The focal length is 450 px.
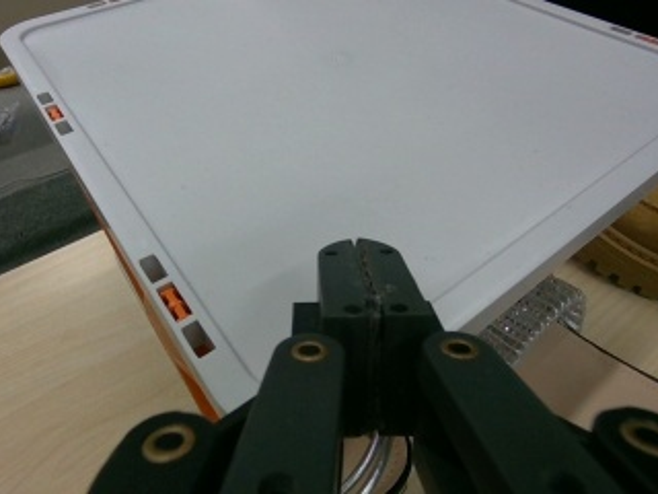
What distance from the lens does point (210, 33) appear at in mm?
214

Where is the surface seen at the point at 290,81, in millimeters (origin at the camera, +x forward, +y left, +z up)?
(183, 16, 68)

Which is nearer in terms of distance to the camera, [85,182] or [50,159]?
[85,182]

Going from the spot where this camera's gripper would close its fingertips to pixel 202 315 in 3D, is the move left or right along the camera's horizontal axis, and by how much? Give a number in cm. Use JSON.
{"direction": "left", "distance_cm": 3.4}

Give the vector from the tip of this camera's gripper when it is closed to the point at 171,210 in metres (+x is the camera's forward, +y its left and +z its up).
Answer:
(0.011, 0.052, 0.018)

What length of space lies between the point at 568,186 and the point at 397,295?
80mm

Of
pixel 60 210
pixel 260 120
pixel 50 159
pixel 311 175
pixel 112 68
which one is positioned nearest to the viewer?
pixel 311 175

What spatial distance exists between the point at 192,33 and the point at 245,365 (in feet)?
0.607

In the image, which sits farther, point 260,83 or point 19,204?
point 19,204

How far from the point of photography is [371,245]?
9.8cm

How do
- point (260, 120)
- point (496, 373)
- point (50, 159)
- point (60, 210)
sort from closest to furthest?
1. point (496, 373)
2. point (260, 120)
3. point (60, 210)
4. point (50, 159)

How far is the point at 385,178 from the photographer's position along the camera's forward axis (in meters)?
0.138

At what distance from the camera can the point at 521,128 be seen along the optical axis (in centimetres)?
16.1

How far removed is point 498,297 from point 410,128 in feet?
0.278

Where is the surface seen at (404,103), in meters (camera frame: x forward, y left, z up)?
(0.172, -0.029, 0.055)

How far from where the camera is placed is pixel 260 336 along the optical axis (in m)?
0.093

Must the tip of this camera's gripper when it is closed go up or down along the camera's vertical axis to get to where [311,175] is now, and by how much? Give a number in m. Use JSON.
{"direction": "up", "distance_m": 0.030}

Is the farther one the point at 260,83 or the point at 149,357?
the point at 149,357

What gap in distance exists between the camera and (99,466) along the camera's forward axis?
24.5 cm

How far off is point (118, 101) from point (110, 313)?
0.183 m

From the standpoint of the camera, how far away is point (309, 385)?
61 mm

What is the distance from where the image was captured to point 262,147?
0.505 ft

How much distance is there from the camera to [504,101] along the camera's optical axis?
172 millimetres

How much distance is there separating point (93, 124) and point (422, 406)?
159 millimetres

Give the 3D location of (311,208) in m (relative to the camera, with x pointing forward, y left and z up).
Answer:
(0.126, 0.005, 0.011)

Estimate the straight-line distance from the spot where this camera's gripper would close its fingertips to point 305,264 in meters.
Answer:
0.015

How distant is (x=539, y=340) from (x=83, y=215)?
1294 millimetres
